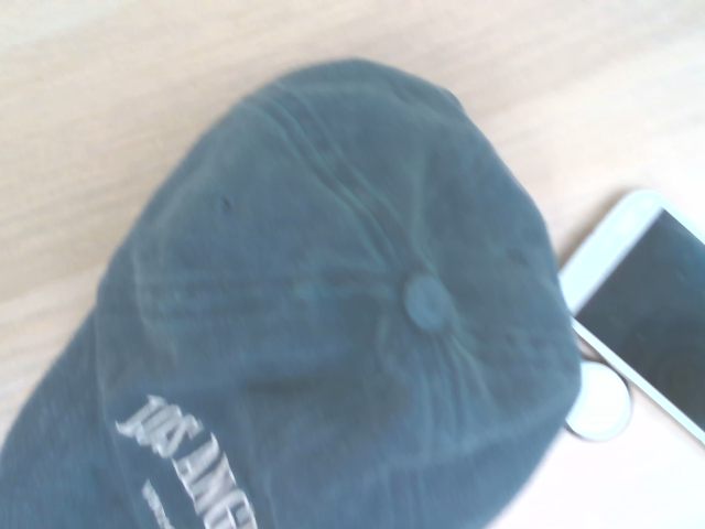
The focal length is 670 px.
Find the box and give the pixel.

No box in view, so I can't say.

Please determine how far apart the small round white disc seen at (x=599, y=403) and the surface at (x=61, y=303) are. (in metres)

That's roughly 0.251 meters.

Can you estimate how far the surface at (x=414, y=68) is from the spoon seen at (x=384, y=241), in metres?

I can't tell, because I don't see any spoon.

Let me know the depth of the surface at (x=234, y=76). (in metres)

Its depth is about 0.320 meters.

